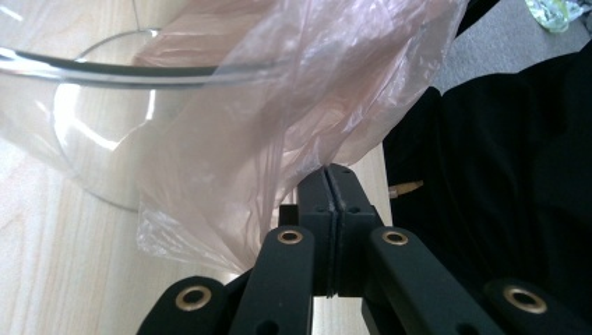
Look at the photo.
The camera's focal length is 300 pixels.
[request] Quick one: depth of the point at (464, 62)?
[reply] 140.0 centimeters
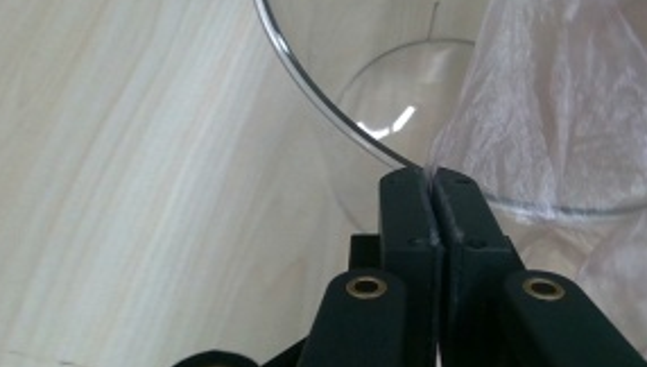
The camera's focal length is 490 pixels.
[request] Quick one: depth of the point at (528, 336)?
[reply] 6.1 centimeters
